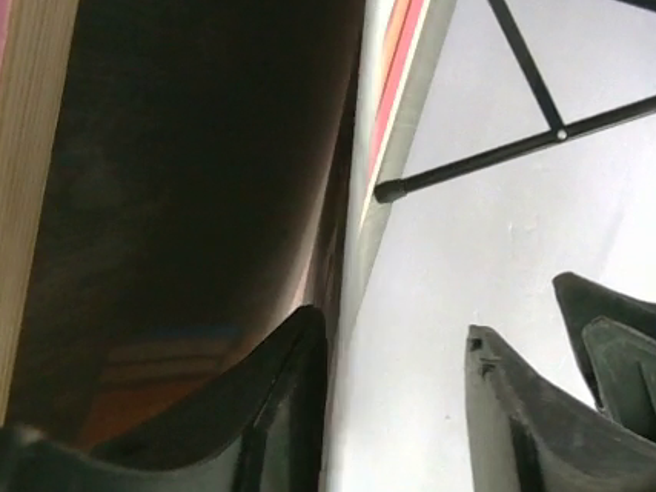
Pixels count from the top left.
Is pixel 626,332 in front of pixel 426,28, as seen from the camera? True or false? true
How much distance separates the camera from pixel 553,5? 0.650 m
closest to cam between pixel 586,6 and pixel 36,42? pixel 36,42
